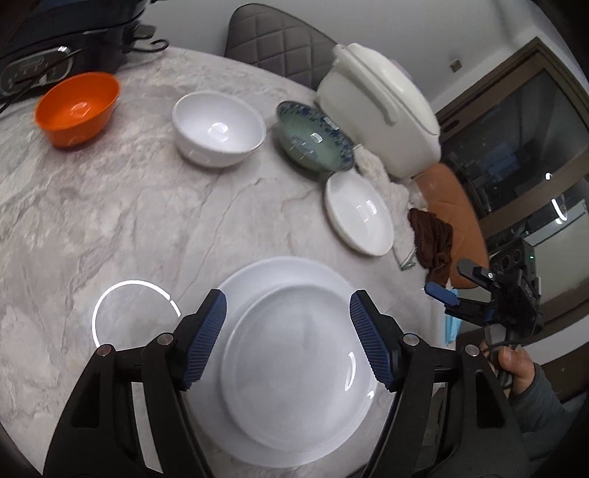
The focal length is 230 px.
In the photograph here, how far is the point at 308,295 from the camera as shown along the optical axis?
23.4 centimetres

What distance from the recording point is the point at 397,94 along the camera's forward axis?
316 millimetres

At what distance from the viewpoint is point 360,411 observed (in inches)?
7.47

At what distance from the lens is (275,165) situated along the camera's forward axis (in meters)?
0.297

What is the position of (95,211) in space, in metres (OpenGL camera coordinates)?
(-0.169, 0.023, -0.146)

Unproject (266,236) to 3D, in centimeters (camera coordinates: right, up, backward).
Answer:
(-2.3, 0.1, -23.9)

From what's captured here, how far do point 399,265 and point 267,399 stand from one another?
0.316 metres

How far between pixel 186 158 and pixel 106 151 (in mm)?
95

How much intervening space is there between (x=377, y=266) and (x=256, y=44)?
77.9cm

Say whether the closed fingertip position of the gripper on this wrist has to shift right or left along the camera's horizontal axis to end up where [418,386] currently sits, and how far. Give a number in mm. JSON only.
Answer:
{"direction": "right", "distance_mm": 40}

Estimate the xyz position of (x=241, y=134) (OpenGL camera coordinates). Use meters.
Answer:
(-0.058, 0.129, -0.257)

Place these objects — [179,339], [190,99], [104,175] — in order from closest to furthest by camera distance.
[179,339] < [104,175] < [190,99]

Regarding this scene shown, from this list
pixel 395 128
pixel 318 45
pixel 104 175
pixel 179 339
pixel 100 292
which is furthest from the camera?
pixel 318 45

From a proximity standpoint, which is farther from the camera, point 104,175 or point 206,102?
point 206,102

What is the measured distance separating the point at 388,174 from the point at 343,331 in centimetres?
36.8

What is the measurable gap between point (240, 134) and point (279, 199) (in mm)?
97

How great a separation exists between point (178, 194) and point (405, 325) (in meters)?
0.369

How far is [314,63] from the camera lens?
599 mm

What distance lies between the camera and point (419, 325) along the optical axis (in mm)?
341

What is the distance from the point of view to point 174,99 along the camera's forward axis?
0.248m

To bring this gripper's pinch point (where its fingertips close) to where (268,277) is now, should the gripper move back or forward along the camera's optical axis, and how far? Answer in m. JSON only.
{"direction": "forward", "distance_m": 0.086}

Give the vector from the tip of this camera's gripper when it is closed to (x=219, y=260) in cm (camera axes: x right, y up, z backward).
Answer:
(-6.2, 1.4, -6.8)

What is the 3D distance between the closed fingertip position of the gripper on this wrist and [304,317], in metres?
0.103

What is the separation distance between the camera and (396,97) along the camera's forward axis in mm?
319

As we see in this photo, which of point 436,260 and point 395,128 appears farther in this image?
point 436,260

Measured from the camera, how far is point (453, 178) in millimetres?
619

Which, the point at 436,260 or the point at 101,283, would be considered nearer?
the point at 101,283
